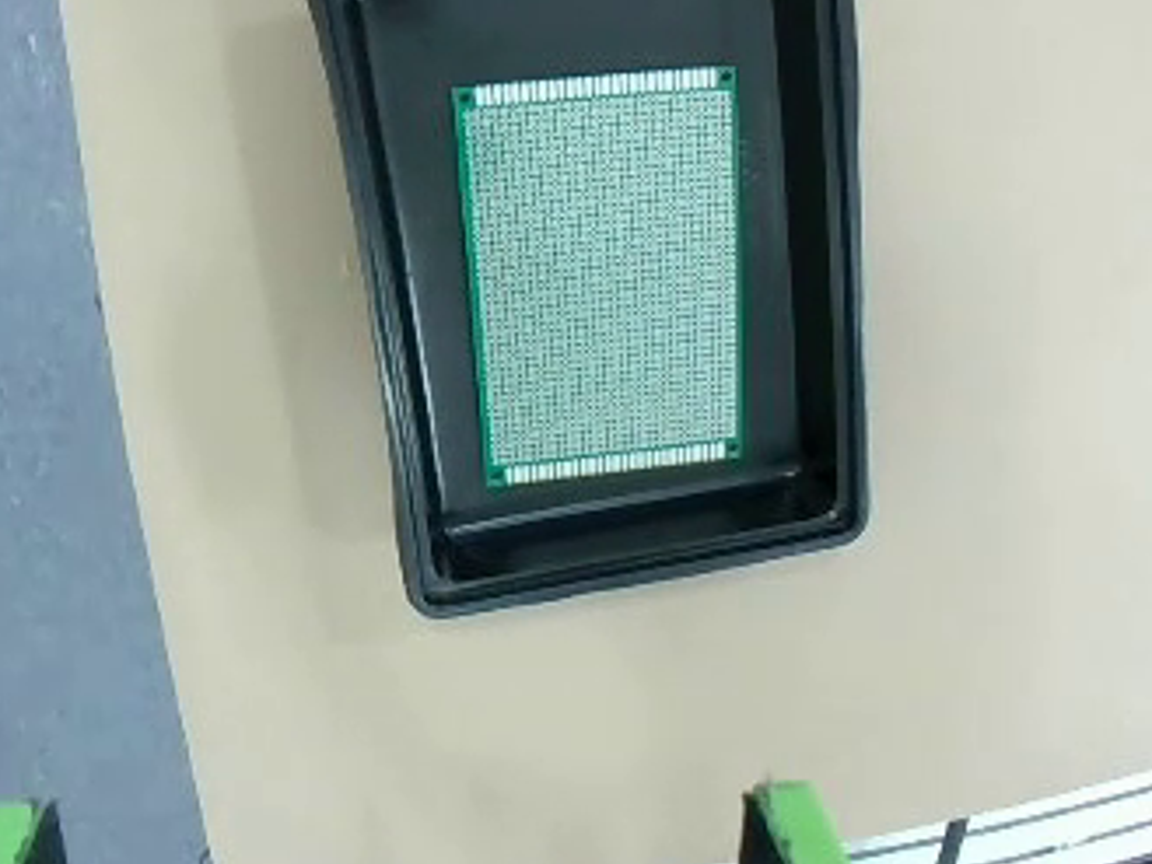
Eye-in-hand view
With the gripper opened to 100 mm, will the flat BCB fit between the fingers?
yes
